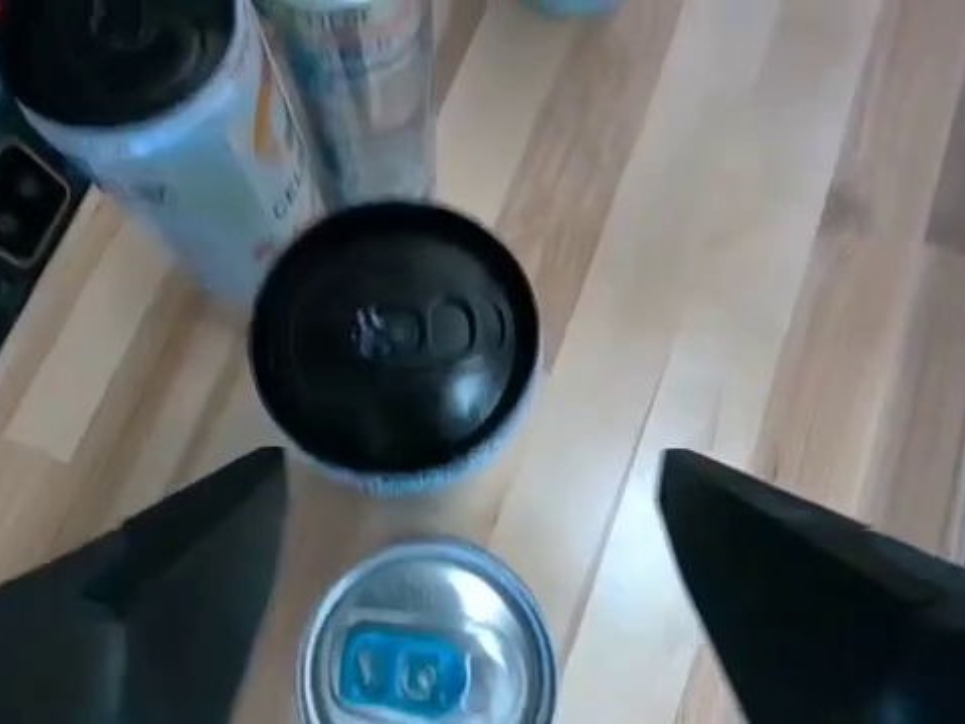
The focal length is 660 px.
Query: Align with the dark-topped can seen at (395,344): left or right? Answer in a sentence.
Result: To center on the dark-topped can seen at (395,344), the arm must translate left.
